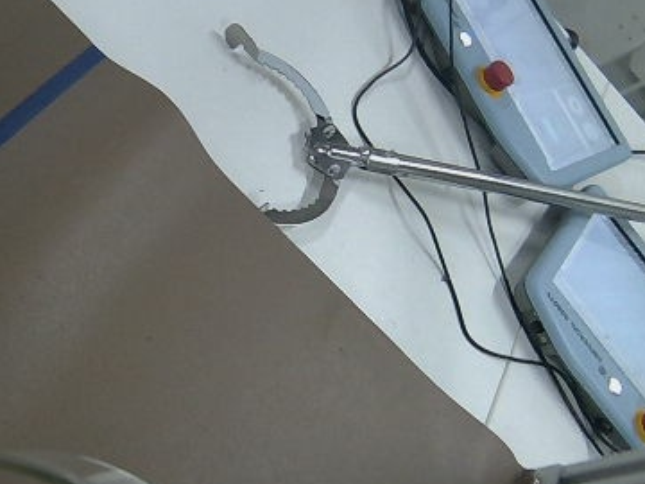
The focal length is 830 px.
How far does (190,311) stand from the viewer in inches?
17.00

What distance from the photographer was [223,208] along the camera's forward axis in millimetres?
472

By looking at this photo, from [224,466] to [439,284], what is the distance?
357 millimetres

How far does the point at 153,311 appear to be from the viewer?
1.370 ft

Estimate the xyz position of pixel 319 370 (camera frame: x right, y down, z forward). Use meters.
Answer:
(-0.002, 0.072, 0.471)

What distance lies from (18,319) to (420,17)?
0.59m

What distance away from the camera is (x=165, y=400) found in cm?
40.1

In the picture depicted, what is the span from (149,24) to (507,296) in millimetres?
393

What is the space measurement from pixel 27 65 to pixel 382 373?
0.27m

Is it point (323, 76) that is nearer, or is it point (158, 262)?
point (158, 262)

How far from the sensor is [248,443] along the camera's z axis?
421mm

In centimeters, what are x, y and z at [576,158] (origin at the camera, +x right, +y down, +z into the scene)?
(25.5, -8.4, 88.7)

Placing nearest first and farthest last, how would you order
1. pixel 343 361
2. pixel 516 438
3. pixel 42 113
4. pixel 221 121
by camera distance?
pixel 42 113, pixel 343 361, pixel 221 121, pixel 516 438

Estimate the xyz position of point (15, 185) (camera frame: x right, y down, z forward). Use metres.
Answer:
(-0.150, -0.028, 0.396)

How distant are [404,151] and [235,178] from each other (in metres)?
0.20

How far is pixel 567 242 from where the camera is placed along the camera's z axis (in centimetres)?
80.2

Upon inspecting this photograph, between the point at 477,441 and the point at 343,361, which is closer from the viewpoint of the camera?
the point at 343,361

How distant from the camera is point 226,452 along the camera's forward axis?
41.2 cm

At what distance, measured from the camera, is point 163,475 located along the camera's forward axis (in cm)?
38.4

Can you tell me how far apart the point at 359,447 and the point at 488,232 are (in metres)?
0.38

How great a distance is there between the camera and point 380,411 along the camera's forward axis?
487 mm

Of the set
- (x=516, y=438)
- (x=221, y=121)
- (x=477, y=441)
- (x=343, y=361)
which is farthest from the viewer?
(x=516, y=438)

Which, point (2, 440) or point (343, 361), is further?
point (343, 361)
